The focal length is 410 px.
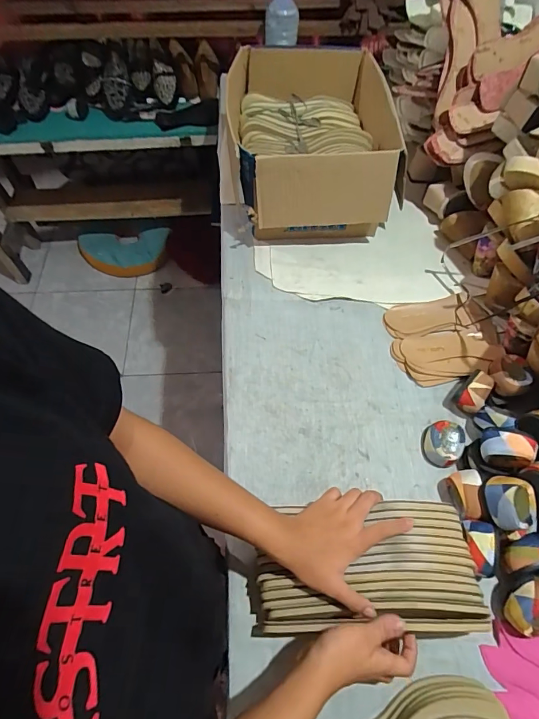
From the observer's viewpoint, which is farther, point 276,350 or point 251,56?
point 251,56

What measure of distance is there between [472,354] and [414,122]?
1.882ft

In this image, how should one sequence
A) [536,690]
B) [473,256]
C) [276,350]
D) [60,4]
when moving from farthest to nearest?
[60,4], [473,256], [276,350], [536,690]

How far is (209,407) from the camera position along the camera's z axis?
4.802 feet

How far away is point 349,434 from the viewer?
596 mm

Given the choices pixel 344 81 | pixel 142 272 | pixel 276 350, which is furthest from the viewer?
pixel 142 272

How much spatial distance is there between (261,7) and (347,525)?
131.0cm

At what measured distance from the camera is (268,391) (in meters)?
0.631

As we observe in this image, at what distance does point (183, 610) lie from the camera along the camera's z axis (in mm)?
286

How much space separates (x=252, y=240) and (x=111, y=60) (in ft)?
2.397

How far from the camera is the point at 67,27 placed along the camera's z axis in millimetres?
1056

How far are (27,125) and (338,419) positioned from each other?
1.182 m

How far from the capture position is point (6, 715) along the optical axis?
0.502 ft

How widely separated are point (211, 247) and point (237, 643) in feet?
4.597

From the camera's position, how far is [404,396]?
63.1 cm

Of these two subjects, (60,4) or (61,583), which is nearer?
(61,583)

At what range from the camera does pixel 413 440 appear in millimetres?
596

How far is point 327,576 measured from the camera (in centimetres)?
41.9

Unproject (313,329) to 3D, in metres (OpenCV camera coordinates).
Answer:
(0.075, -0.051, 0.687)

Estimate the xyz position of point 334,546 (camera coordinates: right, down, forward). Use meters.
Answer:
(0.069, 0.198, 0.431)

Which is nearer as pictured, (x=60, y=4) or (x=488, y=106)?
(x=488, y=106)

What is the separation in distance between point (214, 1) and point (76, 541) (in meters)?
1.353

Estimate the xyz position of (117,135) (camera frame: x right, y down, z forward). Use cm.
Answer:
(-43.8, -64.1, 116.9)
